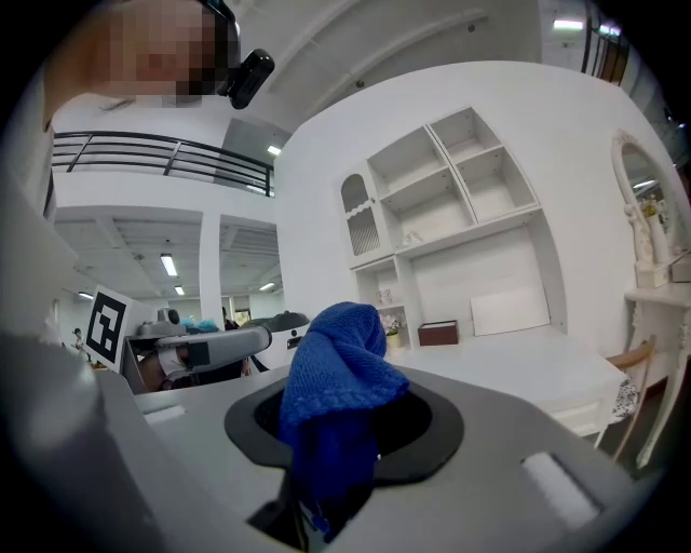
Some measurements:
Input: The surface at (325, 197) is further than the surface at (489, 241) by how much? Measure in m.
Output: 0.785
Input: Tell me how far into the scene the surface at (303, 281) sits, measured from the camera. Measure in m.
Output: 1.716
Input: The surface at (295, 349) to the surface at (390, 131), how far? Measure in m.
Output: 1.859
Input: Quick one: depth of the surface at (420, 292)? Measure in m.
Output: 0.939
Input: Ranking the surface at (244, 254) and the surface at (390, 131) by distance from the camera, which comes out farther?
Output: surface at (244, 254)
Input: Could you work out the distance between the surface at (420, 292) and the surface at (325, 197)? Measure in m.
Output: 1.215
